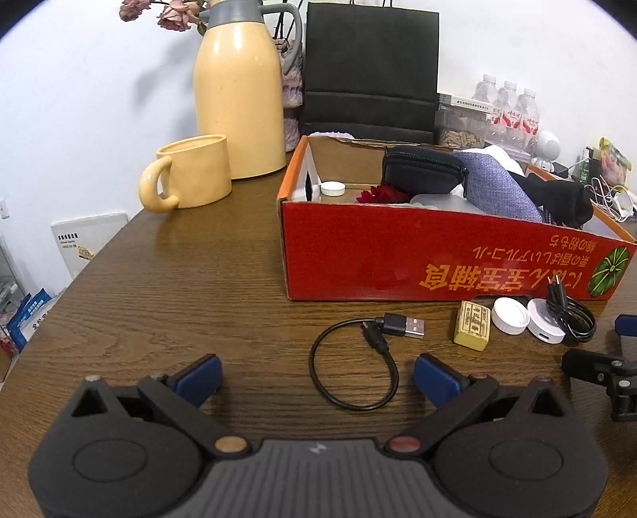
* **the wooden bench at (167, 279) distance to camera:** 8.8 in.
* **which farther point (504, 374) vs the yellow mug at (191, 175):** The yellow mug at (191, 175).
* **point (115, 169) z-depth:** 26.0 in.
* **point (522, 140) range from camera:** 21.0 in.
